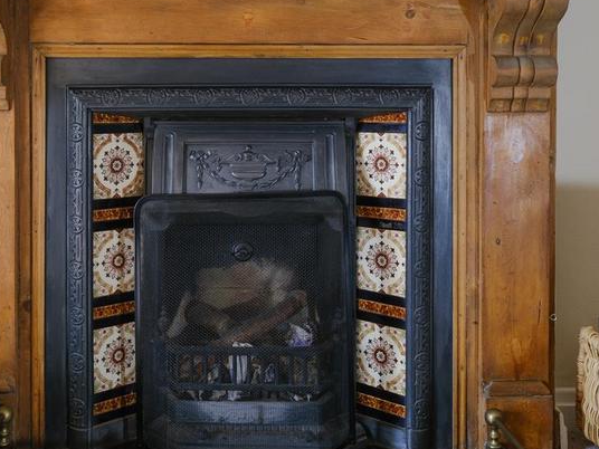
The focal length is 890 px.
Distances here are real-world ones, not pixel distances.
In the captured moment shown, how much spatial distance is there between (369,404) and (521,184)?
673 mm

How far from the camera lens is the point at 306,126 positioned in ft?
7.22

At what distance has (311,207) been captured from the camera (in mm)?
2124

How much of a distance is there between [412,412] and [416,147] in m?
0.65

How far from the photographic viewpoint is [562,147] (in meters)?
2.59

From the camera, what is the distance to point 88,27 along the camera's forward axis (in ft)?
6.93

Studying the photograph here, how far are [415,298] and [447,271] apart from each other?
0.34 feet

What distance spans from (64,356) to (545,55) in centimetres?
136

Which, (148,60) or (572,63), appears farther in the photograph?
(572,63)

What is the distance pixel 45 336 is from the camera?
2189 millimetres

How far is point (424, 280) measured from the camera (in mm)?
2221

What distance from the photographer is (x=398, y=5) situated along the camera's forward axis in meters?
2.14

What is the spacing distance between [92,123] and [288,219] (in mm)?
534

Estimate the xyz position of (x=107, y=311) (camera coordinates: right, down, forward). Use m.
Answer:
(-0.48, 0.22, 2.23)

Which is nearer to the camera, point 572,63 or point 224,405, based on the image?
point 224,405

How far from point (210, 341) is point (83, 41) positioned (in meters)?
0.78

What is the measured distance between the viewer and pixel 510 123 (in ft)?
7.07

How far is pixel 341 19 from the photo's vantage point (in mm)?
2143

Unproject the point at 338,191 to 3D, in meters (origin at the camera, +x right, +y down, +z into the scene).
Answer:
(0.09, -0.08, 2.19)

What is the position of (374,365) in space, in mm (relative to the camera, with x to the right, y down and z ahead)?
(189, 356, 2298)

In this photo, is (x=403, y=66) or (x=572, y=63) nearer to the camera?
(x=403, y=66)
